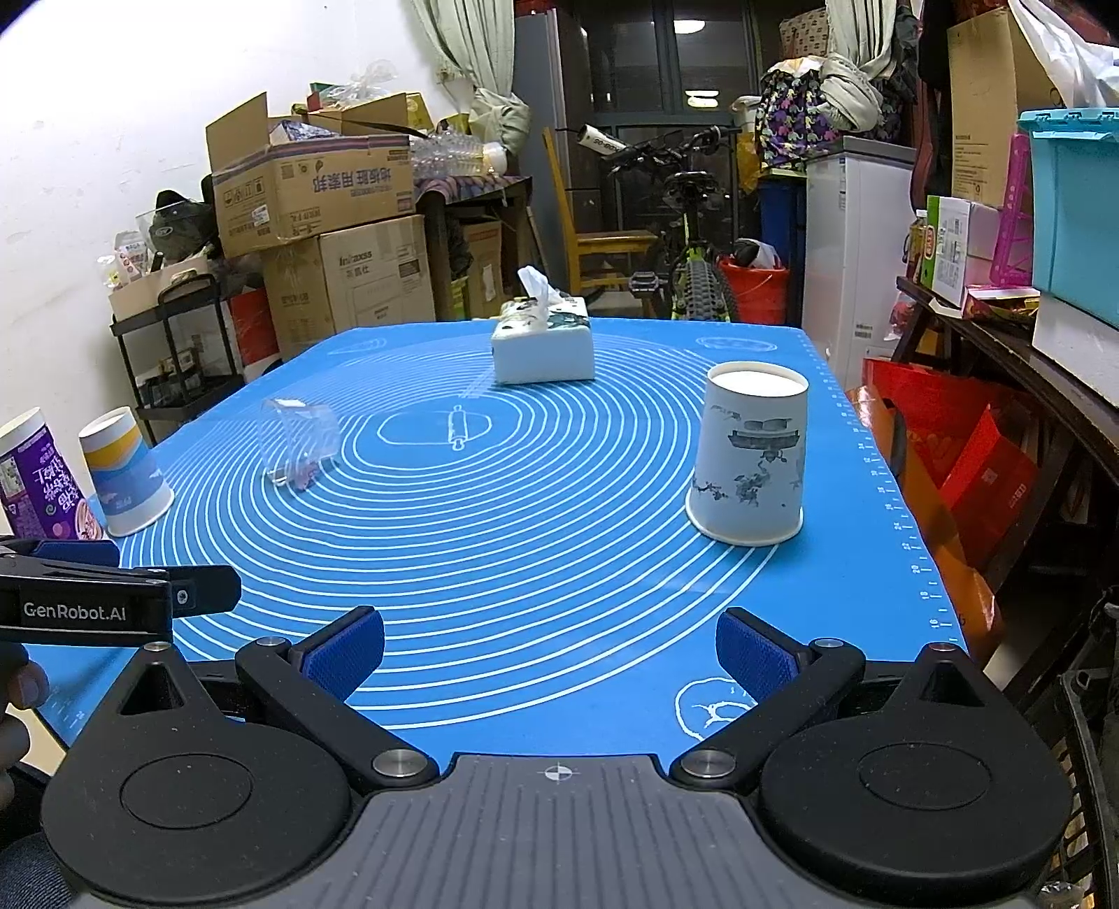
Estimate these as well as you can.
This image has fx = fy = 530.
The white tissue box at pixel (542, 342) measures 9 cm across.
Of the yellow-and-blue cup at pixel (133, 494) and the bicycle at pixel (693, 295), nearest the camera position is the yellow-and-blue cup.
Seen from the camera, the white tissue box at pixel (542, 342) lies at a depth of 45 cm.
